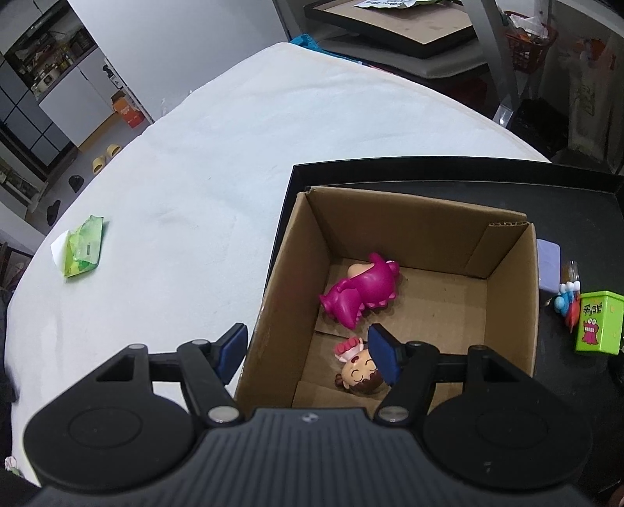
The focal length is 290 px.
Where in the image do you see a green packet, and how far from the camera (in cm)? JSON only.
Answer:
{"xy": [84, 250], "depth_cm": 35.8}

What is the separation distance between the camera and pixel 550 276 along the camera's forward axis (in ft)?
0.520

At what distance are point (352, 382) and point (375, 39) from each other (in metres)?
0.591

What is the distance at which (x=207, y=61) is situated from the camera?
45.65 inches

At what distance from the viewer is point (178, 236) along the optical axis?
33.2cm

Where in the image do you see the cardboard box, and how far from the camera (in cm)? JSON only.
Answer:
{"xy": [410, 218], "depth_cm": 17.3}

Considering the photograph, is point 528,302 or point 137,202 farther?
point 137,202

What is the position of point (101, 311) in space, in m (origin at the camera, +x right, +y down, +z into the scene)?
(-0.287, 0.072, 0.323)

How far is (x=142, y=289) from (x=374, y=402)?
28.8 cm

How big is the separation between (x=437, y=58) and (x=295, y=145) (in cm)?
35.1

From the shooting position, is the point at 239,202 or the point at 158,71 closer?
the point at 239,202

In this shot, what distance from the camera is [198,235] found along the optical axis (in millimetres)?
323

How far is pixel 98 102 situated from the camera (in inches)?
66.48

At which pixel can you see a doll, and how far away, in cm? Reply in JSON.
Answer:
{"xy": [357, 369], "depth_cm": 18.5}

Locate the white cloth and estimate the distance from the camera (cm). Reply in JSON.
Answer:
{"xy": [195, 156], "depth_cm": 40.6}

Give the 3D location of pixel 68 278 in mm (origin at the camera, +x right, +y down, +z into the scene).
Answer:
(-441, 34, 393)

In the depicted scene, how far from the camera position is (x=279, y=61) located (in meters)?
0.486

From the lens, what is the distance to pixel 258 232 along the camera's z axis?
11.73 inches

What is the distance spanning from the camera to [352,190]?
0.566 feet

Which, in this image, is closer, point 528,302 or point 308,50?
point 528,302

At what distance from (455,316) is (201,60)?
61.31 inches
